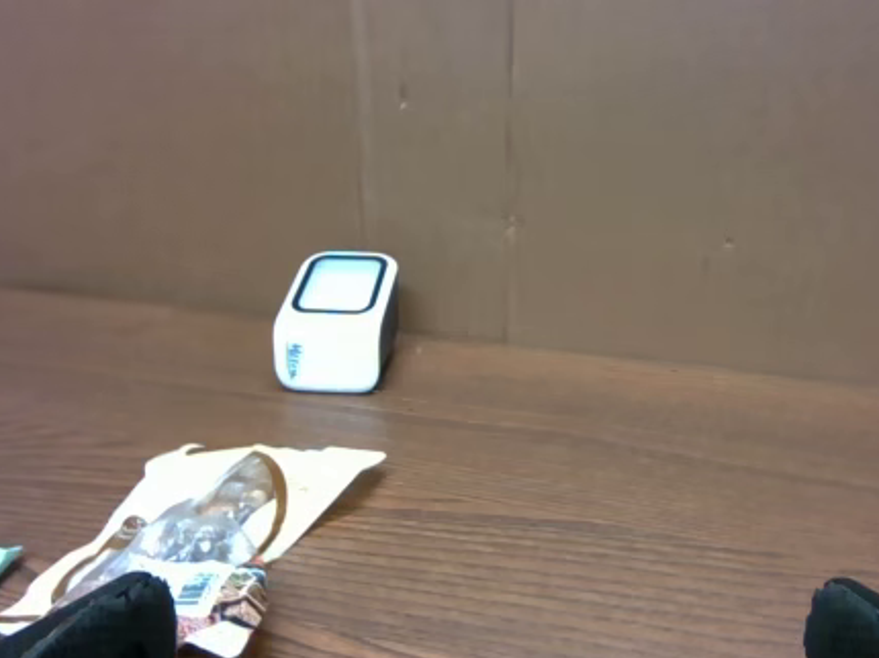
Relative to the gripper, the barcode located at column 195, row 589 is on the left.
